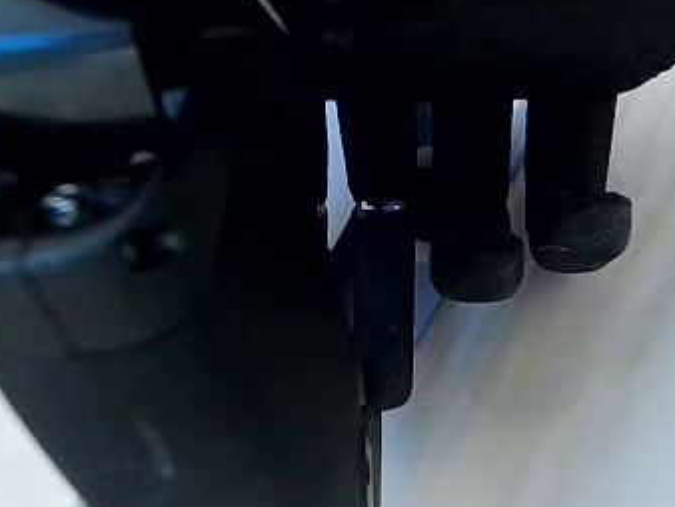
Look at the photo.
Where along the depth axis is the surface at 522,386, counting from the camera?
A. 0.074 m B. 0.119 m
B

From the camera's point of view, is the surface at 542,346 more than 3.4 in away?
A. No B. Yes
B

